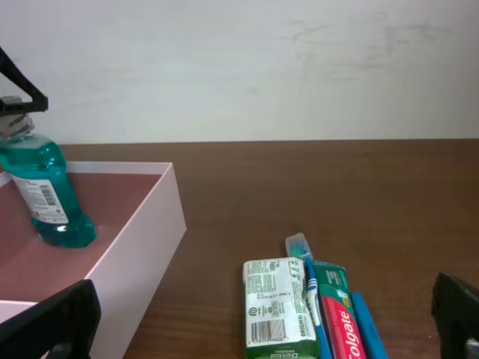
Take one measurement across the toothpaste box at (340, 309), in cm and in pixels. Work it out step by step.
Real size ≈ 2.6 cm
Endpoints: (324, 313), (353, 306)
Apparent size = sqrt((353 - 324)^2 + (313 - 306)^2) = 30 px
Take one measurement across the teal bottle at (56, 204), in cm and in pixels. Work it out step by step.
Real size ≈ 14.4 cm
Endpoints: (16, 131), (79, 246)
Apparent size = sqrt((79 - 16)^2 + (246 - 131)^2) = 131 px
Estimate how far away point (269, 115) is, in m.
0.610
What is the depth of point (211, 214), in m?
0.430
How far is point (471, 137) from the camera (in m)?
0.590
